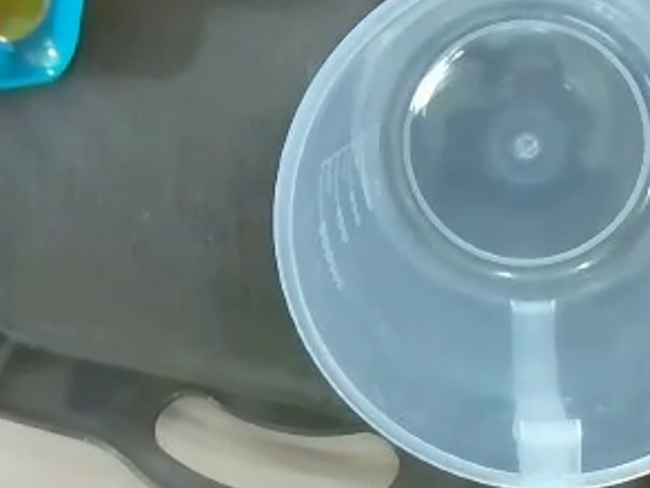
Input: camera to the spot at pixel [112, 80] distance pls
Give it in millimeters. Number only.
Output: 258
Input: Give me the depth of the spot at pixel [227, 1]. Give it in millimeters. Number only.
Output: 243
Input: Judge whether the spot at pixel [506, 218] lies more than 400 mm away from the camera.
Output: nope
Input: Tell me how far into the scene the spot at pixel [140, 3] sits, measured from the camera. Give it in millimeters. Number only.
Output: 249
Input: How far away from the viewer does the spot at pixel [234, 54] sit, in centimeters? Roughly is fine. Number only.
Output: 25
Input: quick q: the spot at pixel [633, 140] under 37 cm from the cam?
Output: yep
